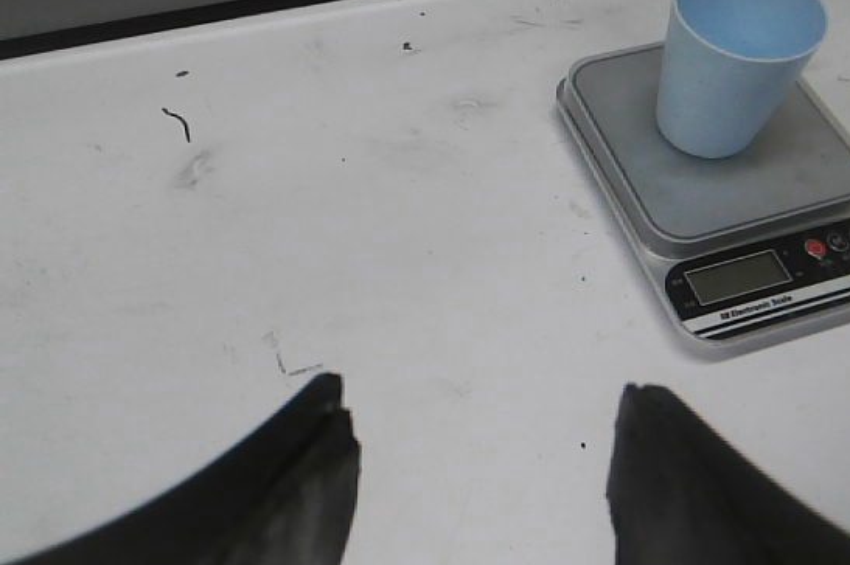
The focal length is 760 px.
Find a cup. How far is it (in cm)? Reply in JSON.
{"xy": [748, 27], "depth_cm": 41.5}
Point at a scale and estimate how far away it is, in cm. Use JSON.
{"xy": [765, 246], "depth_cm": 41.6}
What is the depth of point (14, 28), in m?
0.493
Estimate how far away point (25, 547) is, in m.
0.330
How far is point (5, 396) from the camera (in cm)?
36.8
